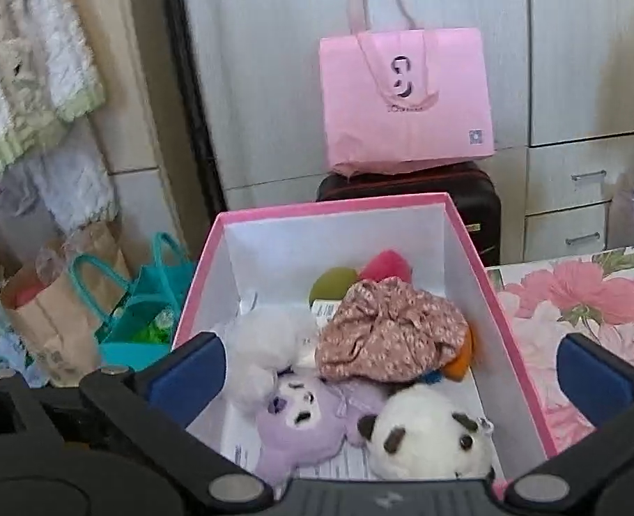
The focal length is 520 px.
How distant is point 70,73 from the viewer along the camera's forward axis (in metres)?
0.942

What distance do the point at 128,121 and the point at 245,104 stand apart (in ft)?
1.080

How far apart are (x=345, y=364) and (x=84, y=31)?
3.459 ft

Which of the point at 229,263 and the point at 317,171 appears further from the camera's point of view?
the point at 317,171

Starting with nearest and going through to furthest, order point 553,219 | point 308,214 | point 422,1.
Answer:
point 308,214
point 422,1
point 553,219

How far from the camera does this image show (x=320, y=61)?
3.096ft

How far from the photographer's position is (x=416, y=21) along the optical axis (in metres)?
0.969

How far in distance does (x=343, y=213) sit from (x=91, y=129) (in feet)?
3.109

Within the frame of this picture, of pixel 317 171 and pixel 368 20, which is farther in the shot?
pixel 317 171

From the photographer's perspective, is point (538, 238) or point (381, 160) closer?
point (381, 160)

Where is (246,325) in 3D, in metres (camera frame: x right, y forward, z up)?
(-0.050, 0.365, -0.048)

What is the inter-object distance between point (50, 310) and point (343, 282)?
801 mm

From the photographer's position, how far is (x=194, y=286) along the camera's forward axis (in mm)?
374

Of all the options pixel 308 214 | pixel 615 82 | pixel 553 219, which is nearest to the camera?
pixel 308 214

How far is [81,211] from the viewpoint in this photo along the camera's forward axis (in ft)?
3.844

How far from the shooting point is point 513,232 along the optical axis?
125.7cm

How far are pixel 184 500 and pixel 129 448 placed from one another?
0.049 ft

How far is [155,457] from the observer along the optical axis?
0.071m

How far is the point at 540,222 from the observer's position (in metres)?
1.247

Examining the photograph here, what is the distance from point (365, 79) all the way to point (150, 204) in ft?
2.165

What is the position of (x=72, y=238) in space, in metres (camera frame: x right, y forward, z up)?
(-0.560, 1.095, 0.036)

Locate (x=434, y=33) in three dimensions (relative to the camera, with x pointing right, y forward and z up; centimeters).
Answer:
(21.8, 91.4, 42.9)

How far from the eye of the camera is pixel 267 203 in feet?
3.860
